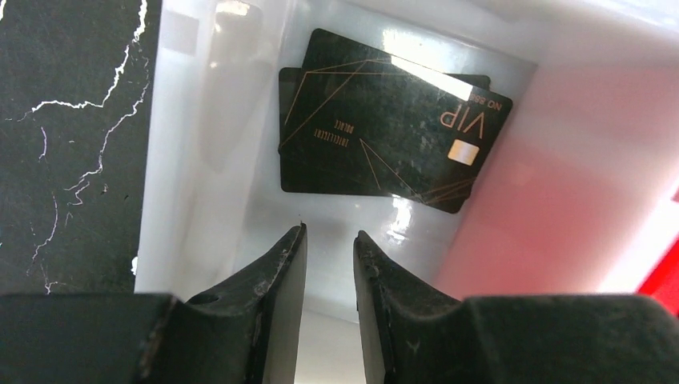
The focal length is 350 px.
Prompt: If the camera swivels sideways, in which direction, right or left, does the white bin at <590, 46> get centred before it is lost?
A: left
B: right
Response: B: right

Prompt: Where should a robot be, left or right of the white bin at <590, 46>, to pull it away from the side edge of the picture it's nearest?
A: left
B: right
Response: A: left

